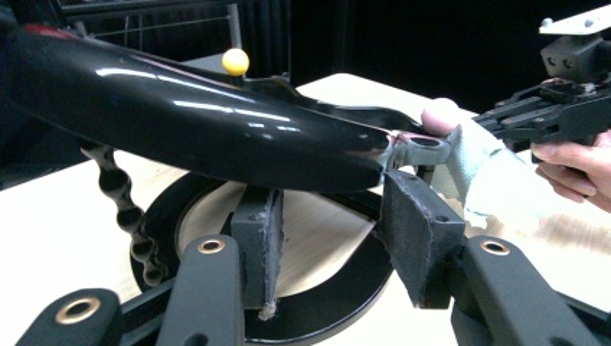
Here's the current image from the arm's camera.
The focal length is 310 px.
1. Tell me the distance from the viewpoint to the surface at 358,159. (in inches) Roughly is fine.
About 4 in.
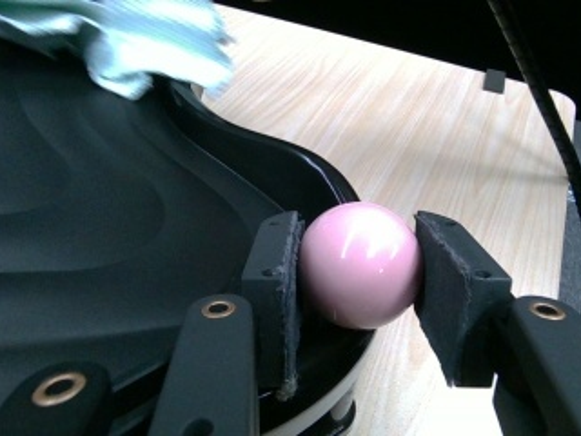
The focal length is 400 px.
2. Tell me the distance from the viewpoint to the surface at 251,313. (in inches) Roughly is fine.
About 3 in.
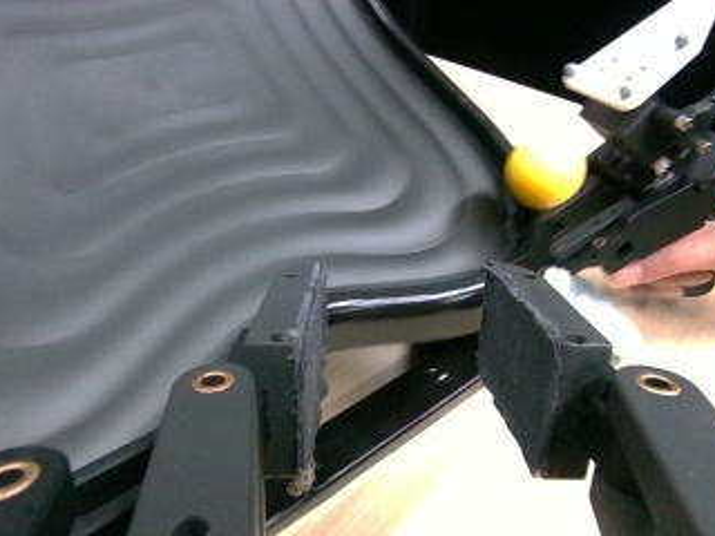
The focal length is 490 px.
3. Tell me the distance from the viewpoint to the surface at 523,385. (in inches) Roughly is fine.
About 3 in.
